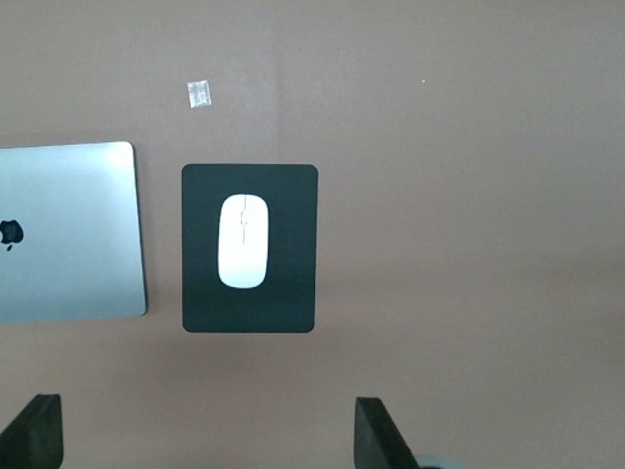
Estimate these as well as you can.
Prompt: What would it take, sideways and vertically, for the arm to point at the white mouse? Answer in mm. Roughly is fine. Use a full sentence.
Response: In the plane normal to the approach direction, the tool must move to align with the white mouse by 13 millimetres to the right and 34 millimetres up.

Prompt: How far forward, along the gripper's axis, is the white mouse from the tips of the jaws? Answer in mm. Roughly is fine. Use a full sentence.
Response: In the gripper's forward direction, the gap from the tips to the white mouse measures 441 millimetres.

